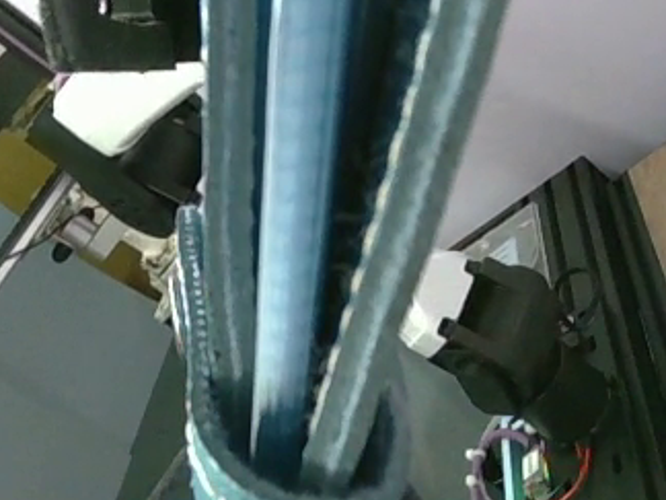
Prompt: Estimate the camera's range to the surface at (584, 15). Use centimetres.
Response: 73.9 cm.

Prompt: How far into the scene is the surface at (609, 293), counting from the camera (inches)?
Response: 26.4 in.

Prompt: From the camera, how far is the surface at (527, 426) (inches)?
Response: 26.2 in.

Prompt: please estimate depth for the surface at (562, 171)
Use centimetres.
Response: 84.2 cm.

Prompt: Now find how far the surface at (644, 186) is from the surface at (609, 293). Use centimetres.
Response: 11.7 cm.

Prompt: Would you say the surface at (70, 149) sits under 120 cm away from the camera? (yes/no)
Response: Yes.

